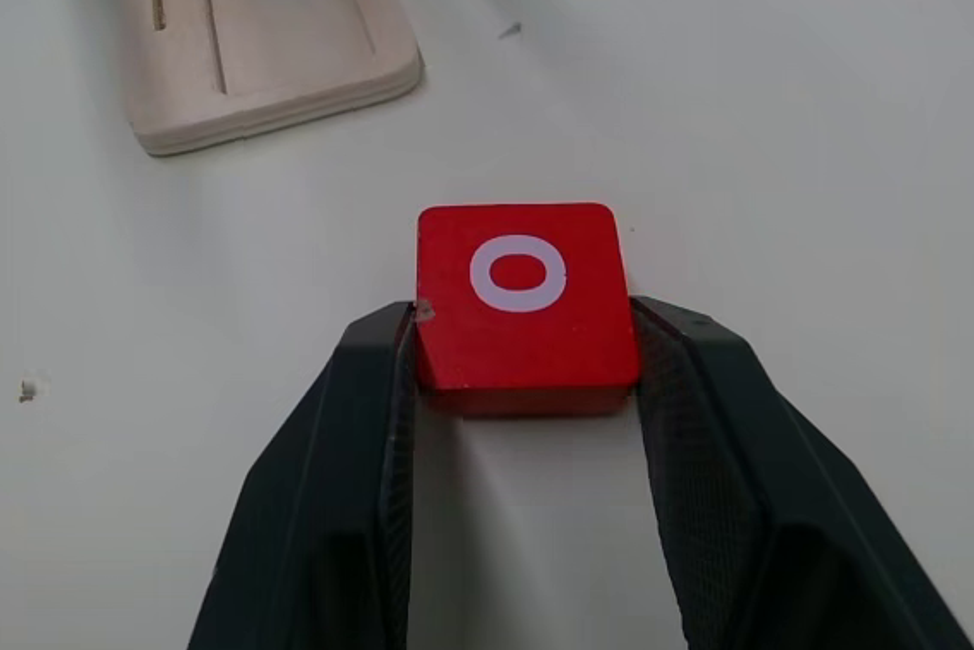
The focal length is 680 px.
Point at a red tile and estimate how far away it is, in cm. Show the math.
Position in the image: (525, 326)
Endpoints: (419, 309), (630, 309)
Span in the image = 630 - 419 = 211 px
Actual span ≈ 3.0 cm
Distance from the camera = focal length · actual span / span in the image = 680 · 3.0 / 211 = 9.7 cm
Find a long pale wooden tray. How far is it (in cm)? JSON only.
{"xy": [278, 28], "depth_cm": 17.3}
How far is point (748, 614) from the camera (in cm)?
6.3
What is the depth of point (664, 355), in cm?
8.2
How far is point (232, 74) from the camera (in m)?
0.166
